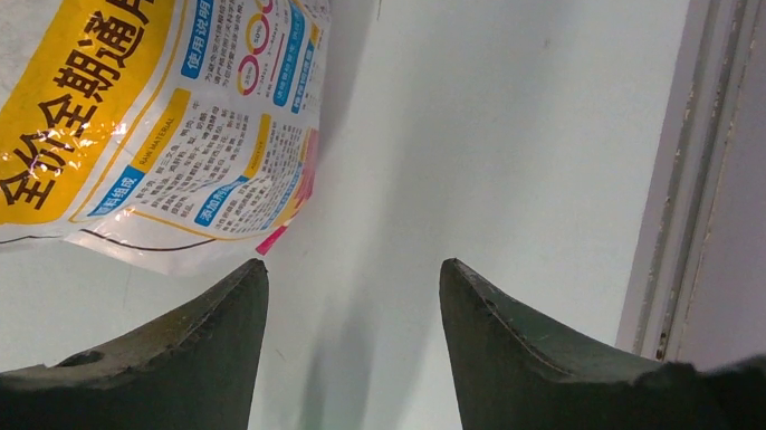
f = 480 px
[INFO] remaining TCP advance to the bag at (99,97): 2.2 in
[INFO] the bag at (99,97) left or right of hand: left
